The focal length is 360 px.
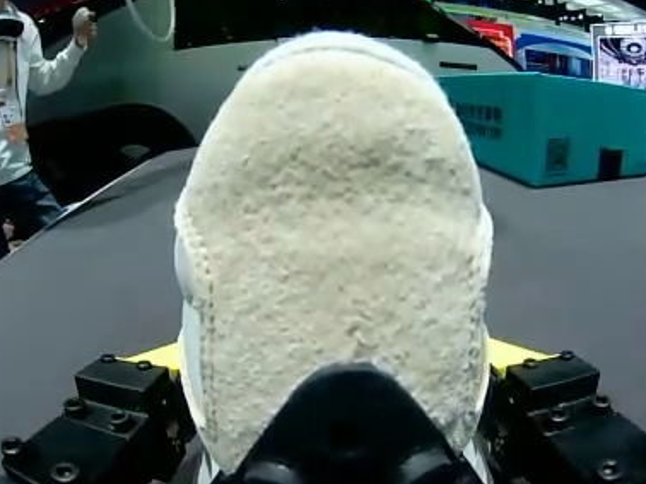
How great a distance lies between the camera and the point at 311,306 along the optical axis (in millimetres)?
64

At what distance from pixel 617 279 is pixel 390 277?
22.1cm

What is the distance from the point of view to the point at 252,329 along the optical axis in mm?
65

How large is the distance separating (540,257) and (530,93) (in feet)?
0.785

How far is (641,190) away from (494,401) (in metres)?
0.472

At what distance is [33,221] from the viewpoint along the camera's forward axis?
3.499 ft

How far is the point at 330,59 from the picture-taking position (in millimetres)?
64

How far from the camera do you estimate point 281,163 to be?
65 mm

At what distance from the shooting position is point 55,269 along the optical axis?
264 mm

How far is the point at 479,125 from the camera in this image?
48.4 centimetres

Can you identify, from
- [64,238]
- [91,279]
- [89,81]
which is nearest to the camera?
[91,279]

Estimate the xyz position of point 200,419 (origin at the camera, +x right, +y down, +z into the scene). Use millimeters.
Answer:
(-26, 38, 67)

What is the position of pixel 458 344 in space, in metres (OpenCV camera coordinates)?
(0.027, 0.021, 0.066)

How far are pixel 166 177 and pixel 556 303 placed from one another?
60.5 centimetres

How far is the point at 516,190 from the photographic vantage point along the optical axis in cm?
37.9

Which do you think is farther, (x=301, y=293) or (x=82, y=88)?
(x=82, y=88)

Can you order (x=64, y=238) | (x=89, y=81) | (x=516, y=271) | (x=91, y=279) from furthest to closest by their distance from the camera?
(x=89, y=81)
(x=64, y=238)
(x=91, y=279)
(x=516, y=271)

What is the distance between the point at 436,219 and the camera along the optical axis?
6.7 centimetres

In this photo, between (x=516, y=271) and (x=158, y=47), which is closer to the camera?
(x=516, y=271)

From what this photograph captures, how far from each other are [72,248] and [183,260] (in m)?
0.330

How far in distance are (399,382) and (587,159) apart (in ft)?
1.556

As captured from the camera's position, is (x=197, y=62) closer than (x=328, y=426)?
No

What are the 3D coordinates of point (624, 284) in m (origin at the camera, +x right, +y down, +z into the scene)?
(0.198, 0.034, 0.177)
